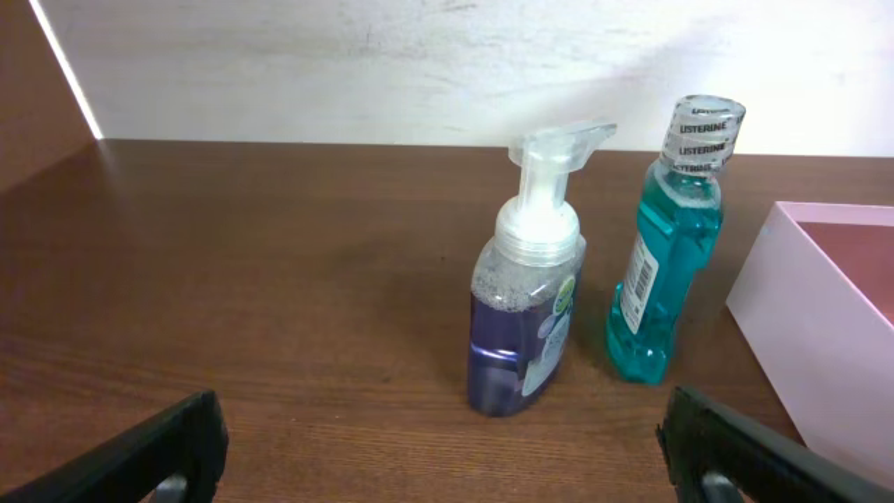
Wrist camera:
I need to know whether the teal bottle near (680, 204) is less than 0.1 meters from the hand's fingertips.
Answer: no
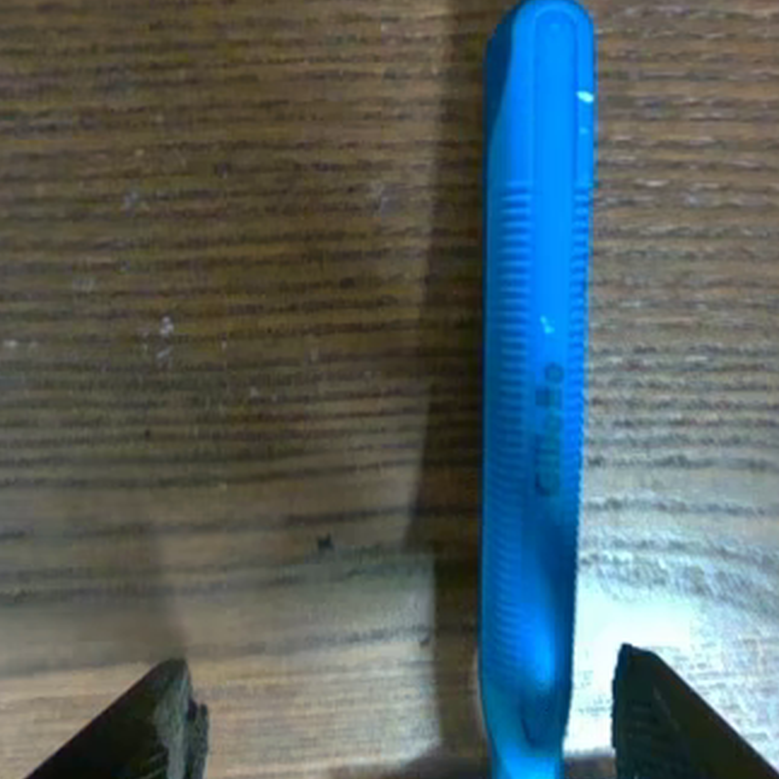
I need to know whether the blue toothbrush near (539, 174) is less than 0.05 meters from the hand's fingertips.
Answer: no
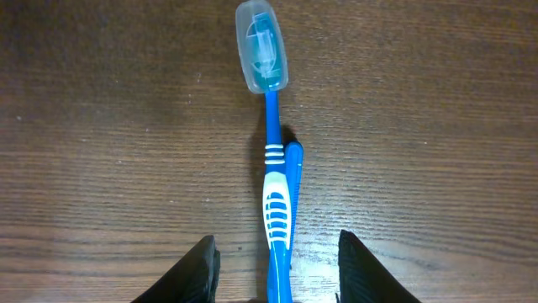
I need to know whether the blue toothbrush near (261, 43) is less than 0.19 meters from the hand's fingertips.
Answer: yes
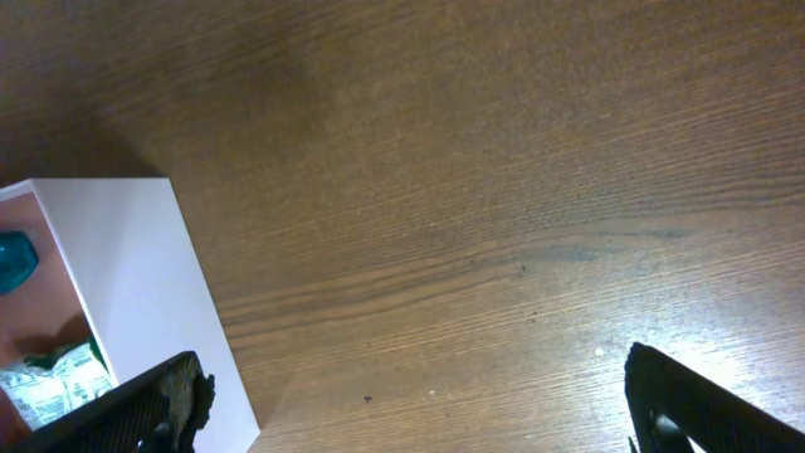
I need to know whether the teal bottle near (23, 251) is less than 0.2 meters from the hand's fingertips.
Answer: no
